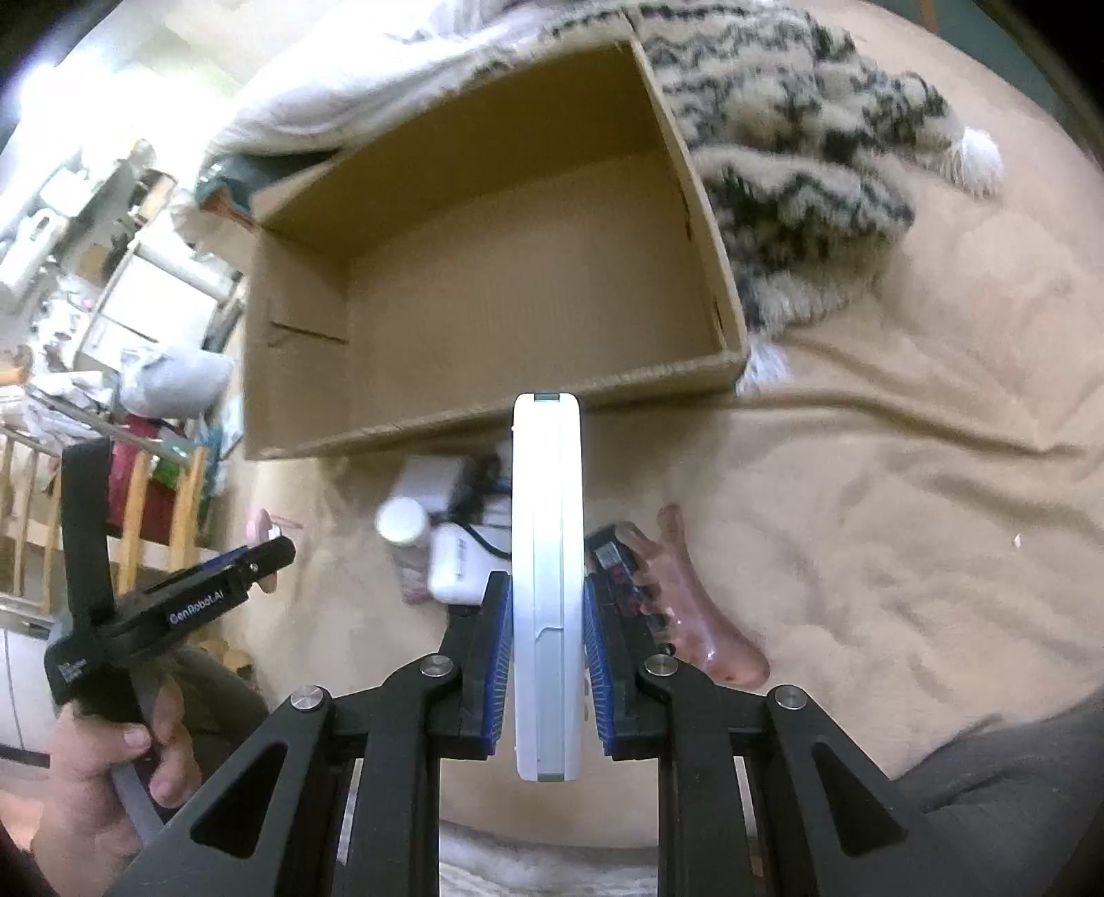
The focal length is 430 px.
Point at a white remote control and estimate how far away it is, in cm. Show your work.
Position in the image: (547, 587)
Endpoints: (513, 587), (582, 587)
Size in pixels = 582 - 513 = 69 px
Actual size ≈ 1.9 cm
Distance from the camera = focal length · actual size / size in pixels = 430 · 1.9 / 69 = 11.8 cm
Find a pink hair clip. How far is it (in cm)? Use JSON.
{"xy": [697, 608], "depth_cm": 18.1}
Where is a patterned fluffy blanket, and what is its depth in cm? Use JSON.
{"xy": [794, 173], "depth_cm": 15.5}
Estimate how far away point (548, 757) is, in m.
0.100
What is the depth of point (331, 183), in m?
0.207
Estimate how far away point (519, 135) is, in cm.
20.0
